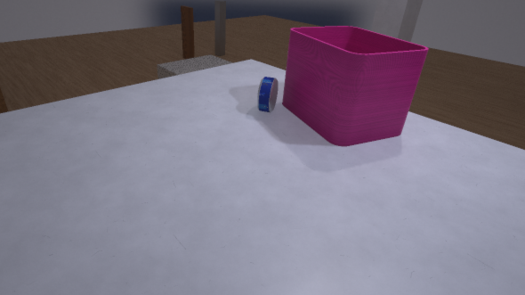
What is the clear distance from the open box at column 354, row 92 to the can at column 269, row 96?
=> 1.8 cm.
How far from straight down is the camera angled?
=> 59°.
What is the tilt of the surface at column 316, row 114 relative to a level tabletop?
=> 90°.
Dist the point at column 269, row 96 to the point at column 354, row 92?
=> 20.4 cm.
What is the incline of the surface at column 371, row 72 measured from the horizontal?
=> 90°.
